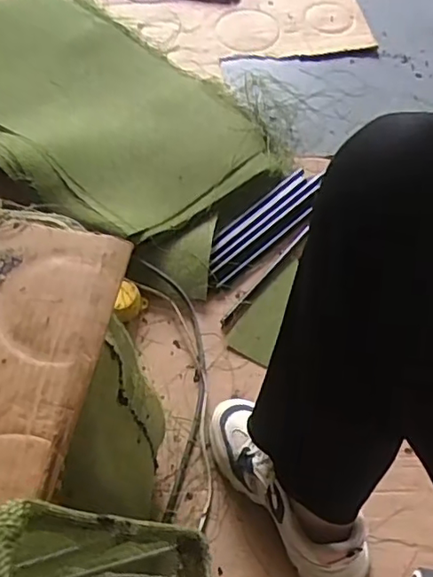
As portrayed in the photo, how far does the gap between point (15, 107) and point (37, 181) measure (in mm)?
173

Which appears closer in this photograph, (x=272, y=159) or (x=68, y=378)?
(x=68, y=378)

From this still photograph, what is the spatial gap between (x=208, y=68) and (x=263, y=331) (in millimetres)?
536

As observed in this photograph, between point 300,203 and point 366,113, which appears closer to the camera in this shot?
point 300,203

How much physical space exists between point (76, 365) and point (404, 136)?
0.852ft

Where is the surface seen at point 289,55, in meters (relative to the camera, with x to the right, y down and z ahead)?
(0.135, -0.415, 1.114)

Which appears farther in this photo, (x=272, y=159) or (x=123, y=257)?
(x=272, y=159)

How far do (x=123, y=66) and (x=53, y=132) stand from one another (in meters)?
0.195

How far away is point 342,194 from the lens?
15.23 inches

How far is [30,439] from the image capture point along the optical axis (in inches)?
14.65

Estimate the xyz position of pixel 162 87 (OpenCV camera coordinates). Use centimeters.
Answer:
(-8.7, -32.6, 101.6)

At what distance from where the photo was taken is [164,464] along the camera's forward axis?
2.294 feet

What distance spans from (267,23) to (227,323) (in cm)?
64.1

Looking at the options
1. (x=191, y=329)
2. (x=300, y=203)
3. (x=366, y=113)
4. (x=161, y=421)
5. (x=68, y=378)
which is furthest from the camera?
(x=366, y=113)

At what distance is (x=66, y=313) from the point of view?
422 millimetres

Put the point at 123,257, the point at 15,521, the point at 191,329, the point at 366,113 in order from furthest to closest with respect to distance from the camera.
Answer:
the point at 366,113, the point at 191,329, the point at 123,257, the point at 15,521

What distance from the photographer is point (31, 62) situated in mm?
1023

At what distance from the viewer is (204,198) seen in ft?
2.892

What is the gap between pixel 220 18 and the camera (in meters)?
1.156

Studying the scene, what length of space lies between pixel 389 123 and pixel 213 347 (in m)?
0.477

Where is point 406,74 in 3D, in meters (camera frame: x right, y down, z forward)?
(0.343, -0.378, 1.086)

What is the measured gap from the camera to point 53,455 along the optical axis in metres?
0.370

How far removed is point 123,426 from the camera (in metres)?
0.557
